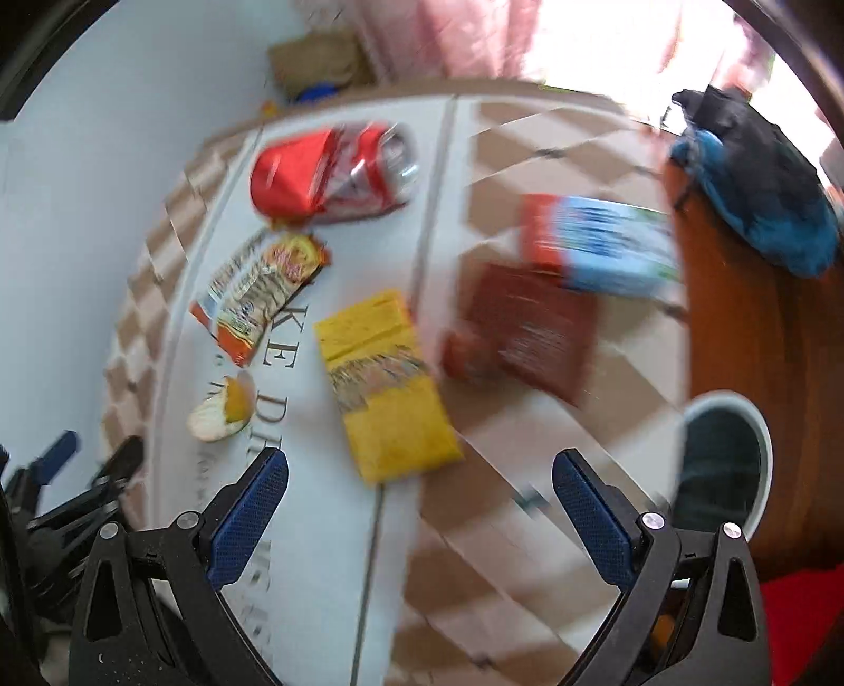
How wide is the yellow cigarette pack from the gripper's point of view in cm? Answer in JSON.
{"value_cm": 5}
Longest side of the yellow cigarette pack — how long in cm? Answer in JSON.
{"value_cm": 10}
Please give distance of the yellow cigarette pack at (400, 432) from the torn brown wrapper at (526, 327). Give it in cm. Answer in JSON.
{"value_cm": 9}
